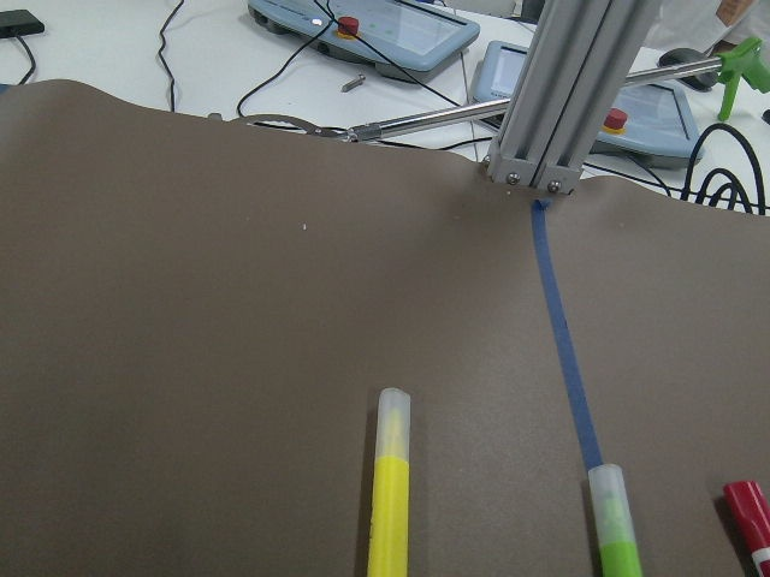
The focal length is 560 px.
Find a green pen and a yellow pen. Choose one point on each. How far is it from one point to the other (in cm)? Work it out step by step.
Green pen: at (619, 552), depth ~ 23.4 cm
Yellow pen: at (389, 531), depth ~ 22.5 cm
Difference in the image plane ~ 9.7 cm
Depth difference = 23.4 - 22.5 = 0.9 cm
Total distance = sqrt(difference in the image plane**2 + depth difference**2) = sqrt(9.7**2 + 0.9**2) = 9.7 cm
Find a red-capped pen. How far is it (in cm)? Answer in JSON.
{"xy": [747, 501], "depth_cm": 26.1}
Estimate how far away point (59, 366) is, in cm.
26.0
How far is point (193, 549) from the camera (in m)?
0.215
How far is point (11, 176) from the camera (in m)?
0.343
